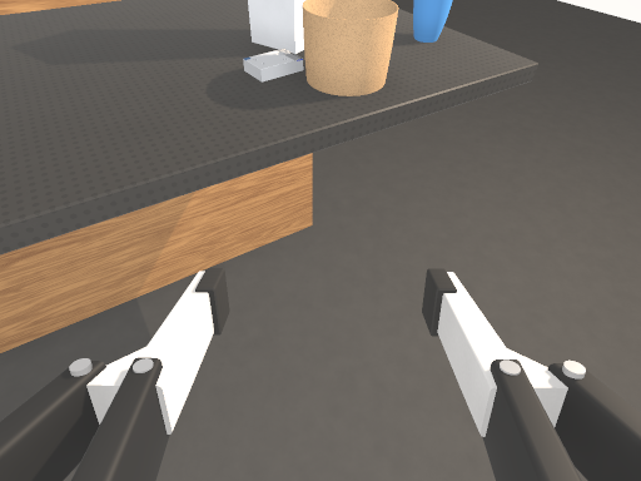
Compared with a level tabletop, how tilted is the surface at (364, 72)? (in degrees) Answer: ~86°
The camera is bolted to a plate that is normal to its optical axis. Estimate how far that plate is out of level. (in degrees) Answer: ~45°
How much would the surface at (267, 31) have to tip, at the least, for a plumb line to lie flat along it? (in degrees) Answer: ~0°
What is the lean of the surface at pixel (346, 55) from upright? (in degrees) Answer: ~3°
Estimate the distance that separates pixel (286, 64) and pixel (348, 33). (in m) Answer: ~0.121 meters
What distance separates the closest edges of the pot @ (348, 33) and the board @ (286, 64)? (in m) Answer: ~0.010 meters
